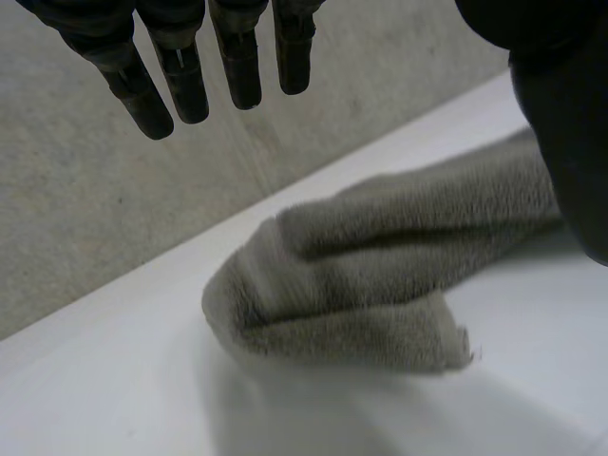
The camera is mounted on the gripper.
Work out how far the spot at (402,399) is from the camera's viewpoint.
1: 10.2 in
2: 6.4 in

2

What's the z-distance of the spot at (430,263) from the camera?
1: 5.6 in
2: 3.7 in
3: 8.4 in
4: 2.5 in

3

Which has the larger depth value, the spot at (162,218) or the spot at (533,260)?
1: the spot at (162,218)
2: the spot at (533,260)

1

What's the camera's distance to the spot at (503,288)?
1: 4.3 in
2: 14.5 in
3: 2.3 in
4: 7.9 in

4

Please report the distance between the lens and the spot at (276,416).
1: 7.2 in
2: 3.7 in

1

